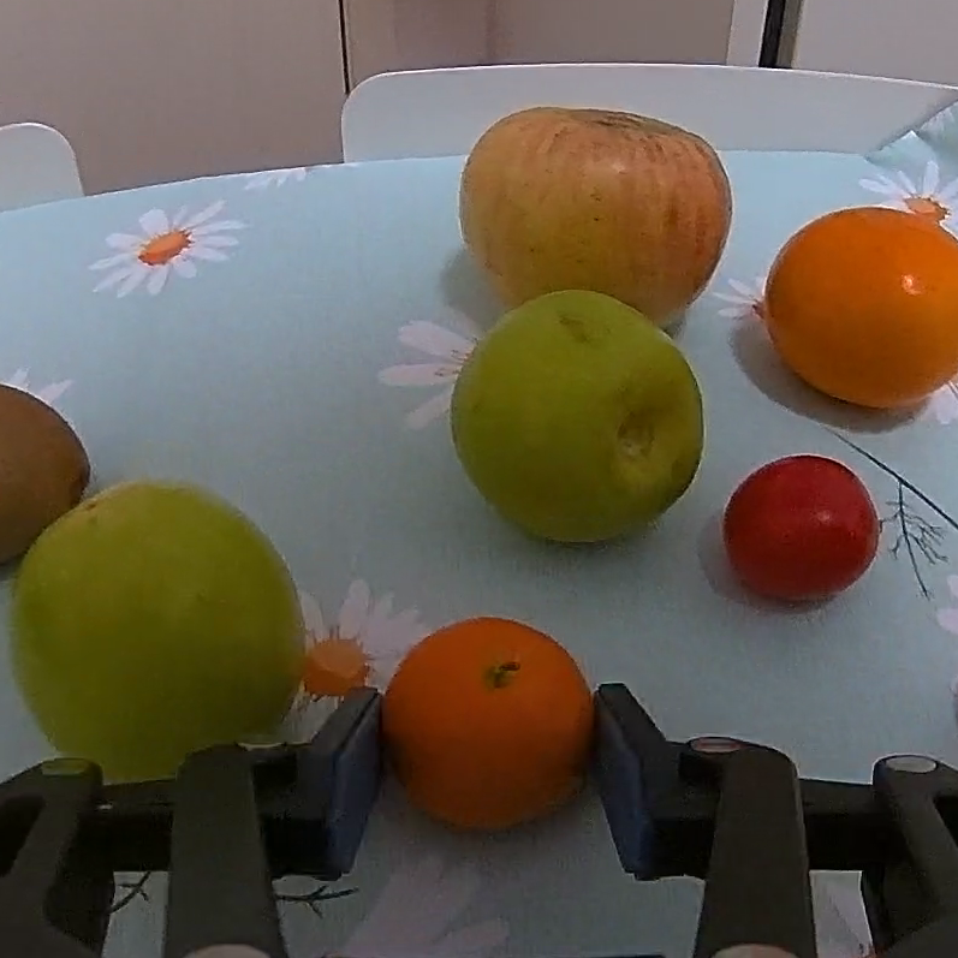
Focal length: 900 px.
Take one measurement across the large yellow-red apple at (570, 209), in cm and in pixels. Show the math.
Actual span ≈ 7.1 cm
Edges: (459, 195), (730, 230)
Span in pixels = √((730 − 459)² + (230 − 195)²) = 273 px
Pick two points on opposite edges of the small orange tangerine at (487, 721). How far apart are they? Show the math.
Actual span ≈ 3.5 cm
Edges: (461, 620), (516, 826)
Span in pixels = √((516 − 461)² + (826 − 620)²) = 213 px
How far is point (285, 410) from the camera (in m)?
0.230
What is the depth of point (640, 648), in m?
0.182
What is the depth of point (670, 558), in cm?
19.8
